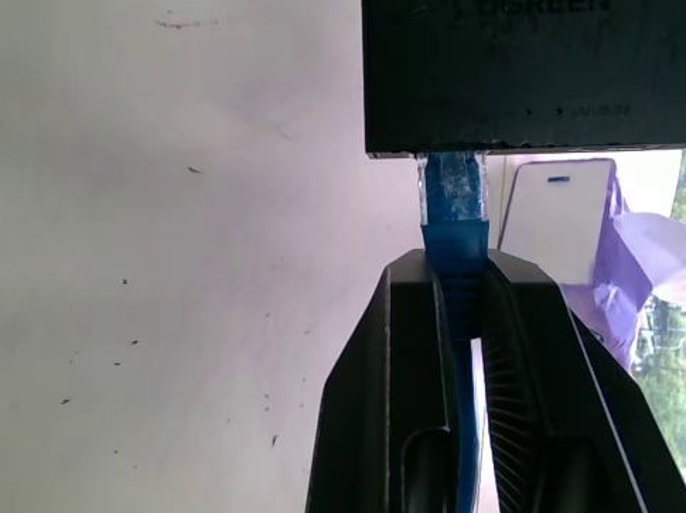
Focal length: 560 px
The surface at (331,397) or the surface at (14,137): which one is nearer the camera? Use a full sentence.
Between the surface at (331,397) and the surface at (14,137), the one closer to the camera is the surface at (331,397).
The surface at (487,81) or the surface at (3,168): which one is nearer the camera? Use a full sentence.
Between the surface at (487,81) and the surface at (3,168), the one closer to the camera is the surface at (487,81).
The surface at (197,417) or the surface at (47,443): which one is nearer the camera? Use a full sentence.
Between the surface at (197,417) and the surface at (47,443), the one closer to the camera is the surface at (47,443).
